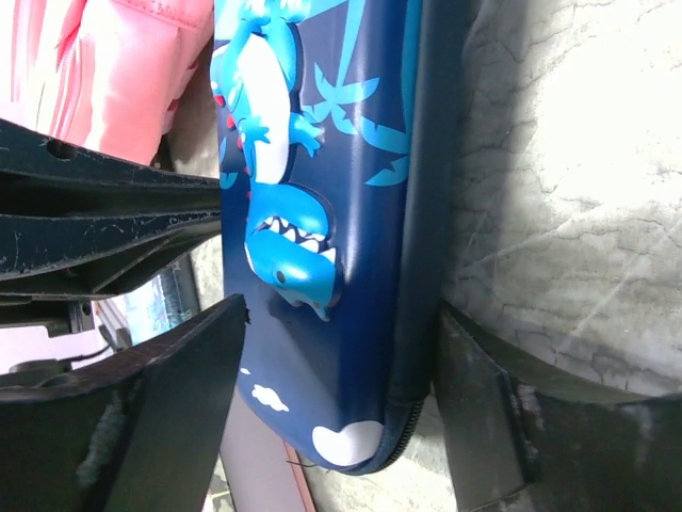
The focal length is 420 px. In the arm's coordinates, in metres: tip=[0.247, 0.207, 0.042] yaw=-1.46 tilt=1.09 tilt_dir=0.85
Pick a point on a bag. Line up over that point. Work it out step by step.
Bag: at (335, 242)
Where the gripper would land: (334, 305)
Error right in the image ≈ 0.022 m
Error up in the image ≈ 0.026 m
Image right, in the arm's axes = (cos(yaw), sin(yaw)) = (cos(-1.46), sin(-1.46)) = (0.111, -0.994)
Image up, in the arm's axes = (-sin(yaw), cos(yaw)) = (0.994, 0.111)
Move = error right * image right + error up * image up = 0.022 * (0.111, -0.994) + 0.026 * (0.994, 0.111) = (0.028, -0.019) m
Goal = tip + move = (0.247, 0.207) + (0.028, -0.019) = (0.275, 0.188) m
Distance to move = sqrt(0.028^2 + (-0.019)^2) = 0.034 m
Lined up before the move (within 0.02 m)? 0.034 >= 0.02, so no
